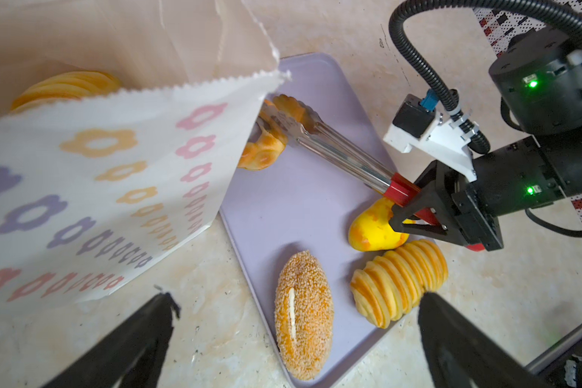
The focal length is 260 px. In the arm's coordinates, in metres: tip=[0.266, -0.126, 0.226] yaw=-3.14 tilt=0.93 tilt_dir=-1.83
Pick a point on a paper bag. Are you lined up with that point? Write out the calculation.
Paper bag: pixel (69, 194)
Spot straight below the gripper: (229, 294)
Offset right in the picture ≈ -0.069 m
Offset up in the picture ≈ 0.029 m
Picture right, in the arm's axes = (cos(yaw), sin(yaw)) = (cos(-3.14), sin(-3.14)) = (-1.000, -0.002)
Picture up, in the arm's axes = (-sin(yaw), cos(yaw)) = (0.002, -1.000)
Move = offset right × picture right + offset up × picture up = -0.069 × (-1.000, -0.002) + 0.029 × (0.002, -1.000) = (0.069, -0.029) m
Target = tip + move = (0.266, -0.126) + (0.069, -0.029) = (0.335, -0.155) m
Distance to move = √(0.069² + (-0.029)²) = 0.075 m
Lined up (within 0.02 m)? 0.075 ≥ 0.02, so no
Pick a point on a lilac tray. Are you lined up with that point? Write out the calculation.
Lilac tray: pixel (291, 207)
Spot straight below the gripper: (229, 294)
Offset right in the picture ≈ 0.070 m
Offset up in the picture ≈ 0.096 m
Picture right, in the arm's axes = (cos(yaw), sin(yaw)) = (cos(-3.14), sin(-3.14)) = (-1.000, -0.002)
Picture up, in the arm's axes = (-sin(yaw), cos(yaw)) = (0.002, -1.000)
Move = offset right × picture right + offset up × picture up = 0.070 × (-1.000, -0.002) + 0.096 × (0.002, -1.000) = (-0.070, -0.096) m
Target = tip + move = (0.266, -0.126) + (-0.070, -0.096) = (0.196, -0.222) m
Distance to move = √((-0.070)² + (-0.096)²) = 0.119 m
Lined up (within 0.02 m)? 0.119 ≥ 0.02, so no
